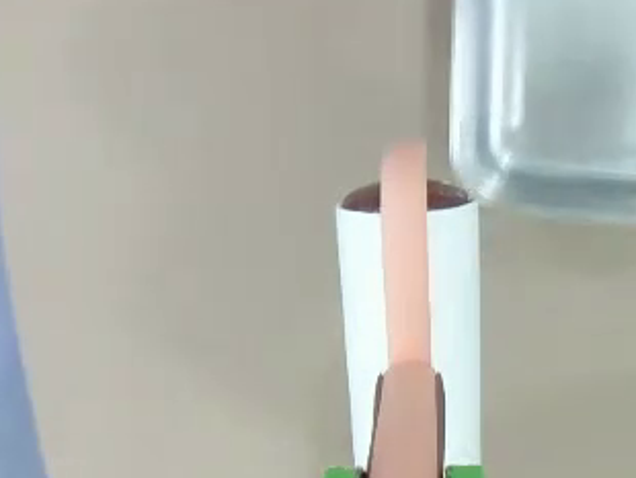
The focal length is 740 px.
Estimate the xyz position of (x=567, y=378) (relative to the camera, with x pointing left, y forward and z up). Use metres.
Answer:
(-0.147, 0.418, -0.082)

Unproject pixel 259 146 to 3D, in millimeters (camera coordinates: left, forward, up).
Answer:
(36, 446, 56)

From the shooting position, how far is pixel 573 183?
0.372m

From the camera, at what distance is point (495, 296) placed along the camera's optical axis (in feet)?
1.380

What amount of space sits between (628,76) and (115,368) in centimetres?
39.7

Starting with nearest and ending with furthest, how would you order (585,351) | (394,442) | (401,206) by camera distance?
1. (394,442)
2. (401,206)
3. (585,351)

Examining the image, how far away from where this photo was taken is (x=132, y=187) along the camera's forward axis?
0.484m

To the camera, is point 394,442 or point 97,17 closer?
point 394,442

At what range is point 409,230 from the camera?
0.180m

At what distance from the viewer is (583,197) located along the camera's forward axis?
1.152 ft

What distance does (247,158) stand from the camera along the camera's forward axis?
45.1cm

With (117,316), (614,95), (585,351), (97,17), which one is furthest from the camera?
(117,316)

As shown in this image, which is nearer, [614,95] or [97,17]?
[614,95]

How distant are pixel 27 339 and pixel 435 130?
35.8 centimetres

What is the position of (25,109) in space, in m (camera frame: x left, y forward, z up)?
(0.208, 0.499, 0.094)

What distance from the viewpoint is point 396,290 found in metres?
0.179

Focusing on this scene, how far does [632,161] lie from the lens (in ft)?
1.220

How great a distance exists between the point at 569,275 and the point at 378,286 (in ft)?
0.778

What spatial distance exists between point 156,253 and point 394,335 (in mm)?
337

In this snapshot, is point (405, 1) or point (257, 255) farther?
point (257, 255)

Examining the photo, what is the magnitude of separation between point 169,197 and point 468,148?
8.24 inches

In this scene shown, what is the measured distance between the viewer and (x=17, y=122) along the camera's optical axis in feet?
1.654

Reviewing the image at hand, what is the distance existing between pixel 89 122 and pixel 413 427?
1.292 ft
